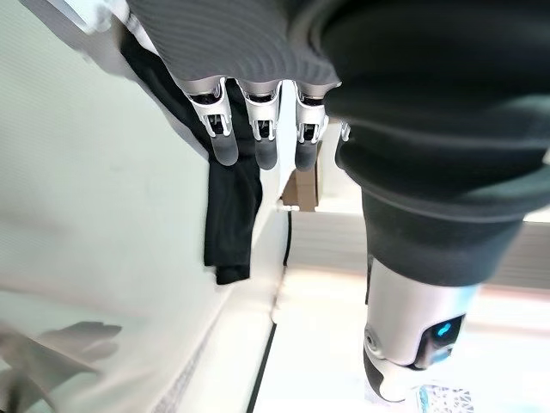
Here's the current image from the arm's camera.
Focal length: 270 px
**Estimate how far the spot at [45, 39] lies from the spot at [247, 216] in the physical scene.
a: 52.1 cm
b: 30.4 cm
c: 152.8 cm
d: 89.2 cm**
b

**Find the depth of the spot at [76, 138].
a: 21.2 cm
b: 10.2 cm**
a

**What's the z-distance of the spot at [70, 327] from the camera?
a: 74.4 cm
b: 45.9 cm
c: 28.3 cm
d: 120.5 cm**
c

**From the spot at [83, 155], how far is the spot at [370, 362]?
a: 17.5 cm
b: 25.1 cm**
b

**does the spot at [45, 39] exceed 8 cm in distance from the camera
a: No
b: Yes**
b

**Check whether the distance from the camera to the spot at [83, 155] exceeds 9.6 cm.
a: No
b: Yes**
b

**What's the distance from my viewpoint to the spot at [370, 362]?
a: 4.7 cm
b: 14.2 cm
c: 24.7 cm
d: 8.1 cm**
d

